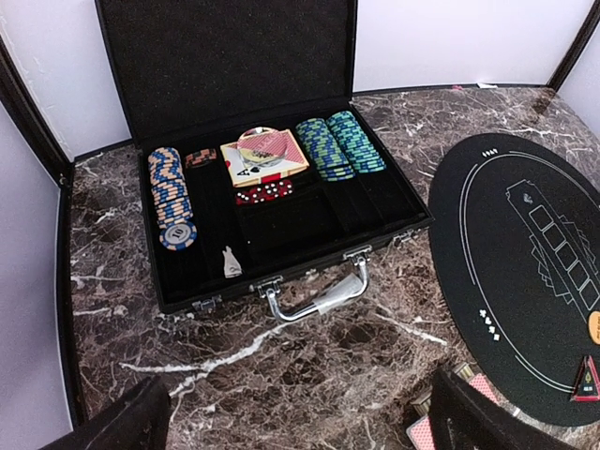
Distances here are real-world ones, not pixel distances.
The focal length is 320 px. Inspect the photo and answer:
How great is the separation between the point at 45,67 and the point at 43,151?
12.2cm

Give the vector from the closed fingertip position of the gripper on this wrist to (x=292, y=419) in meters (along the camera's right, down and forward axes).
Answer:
(-0.002, 0.118, 0.160)

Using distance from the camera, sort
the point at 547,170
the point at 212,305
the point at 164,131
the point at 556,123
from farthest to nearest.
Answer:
the point at 556,123, the point at 547,170, the point at 164,131, the point at 212,305

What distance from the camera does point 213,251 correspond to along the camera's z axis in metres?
0.32

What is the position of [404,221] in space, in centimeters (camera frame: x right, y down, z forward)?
(11.7, -0.5, 32.1)

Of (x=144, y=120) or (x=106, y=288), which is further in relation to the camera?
(x=144, y=120)

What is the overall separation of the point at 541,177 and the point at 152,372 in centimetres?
62.1

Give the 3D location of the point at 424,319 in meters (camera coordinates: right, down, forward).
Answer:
(0.137, 0.096, 0.306)

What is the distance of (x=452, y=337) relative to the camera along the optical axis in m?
0.30

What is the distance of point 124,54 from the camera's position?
0.908 ft

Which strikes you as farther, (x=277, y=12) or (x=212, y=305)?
(x=277, y=12)

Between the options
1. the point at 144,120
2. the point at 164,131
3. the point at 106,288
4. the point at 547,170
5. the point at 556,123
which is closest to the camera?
the point at 106,288

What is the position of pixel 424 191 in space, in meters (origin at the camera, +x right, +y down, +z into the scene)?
(0.171, -0.045, 0.392)

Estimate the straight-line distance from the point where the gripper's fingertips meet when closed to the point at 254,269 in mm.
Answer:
196

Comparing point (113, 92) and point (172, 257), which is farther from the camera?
point (113, 92)

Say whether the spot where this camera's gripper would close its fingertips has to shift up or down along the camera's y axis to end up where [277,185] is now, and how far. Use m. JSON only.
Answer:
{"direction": "up", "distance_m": 0.100}

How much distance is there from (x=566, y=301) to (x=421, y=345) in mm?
242

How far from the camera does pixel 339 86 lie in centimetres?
41.3

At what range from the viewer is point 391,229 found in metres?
0.32

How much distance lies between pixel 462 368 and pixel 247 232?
0.26 meters

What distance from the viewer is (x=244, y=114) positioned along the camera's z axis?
15.25 inches

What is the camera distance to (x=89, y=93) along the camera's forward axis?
345 millimetres

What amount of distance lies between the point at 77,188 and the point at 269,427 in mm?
373

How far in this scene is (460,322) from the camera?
30.2 cm

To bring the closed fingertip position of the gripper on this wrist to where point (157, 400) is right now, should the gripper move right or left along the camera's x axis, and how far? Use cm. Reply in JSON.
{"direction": "left", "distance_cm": 3.9}

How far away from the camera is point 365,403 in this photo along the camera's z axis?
0.857 ft

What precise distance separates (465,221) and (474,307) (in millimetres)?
113
